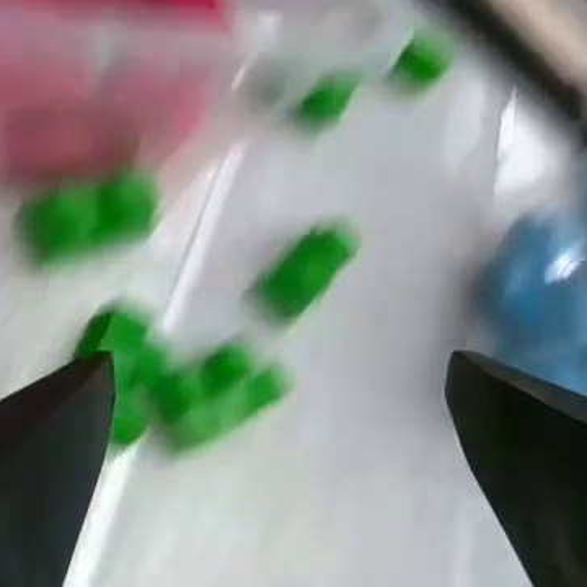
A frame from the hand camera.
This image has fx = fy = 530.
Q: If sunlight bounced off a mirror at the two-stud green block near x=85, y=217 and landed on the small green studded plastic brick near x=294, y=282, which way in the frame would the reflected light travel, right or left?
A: right
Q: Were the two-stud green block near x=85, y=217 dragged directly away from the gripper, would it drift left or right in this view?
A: left
